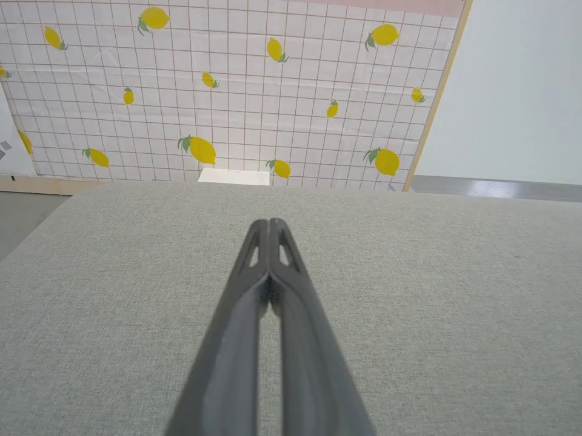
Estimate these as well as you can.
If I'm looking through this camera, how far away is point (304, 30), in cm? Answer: 76.2
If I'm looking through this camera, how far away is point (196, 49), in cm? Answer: 76.0
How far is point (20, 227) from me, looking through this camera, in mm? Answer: 851
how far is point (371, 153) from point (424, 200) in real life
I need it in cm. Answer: 54.6
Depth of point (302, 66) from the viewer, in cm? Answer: 81.2
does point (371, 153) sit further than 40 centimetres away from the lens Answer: yes
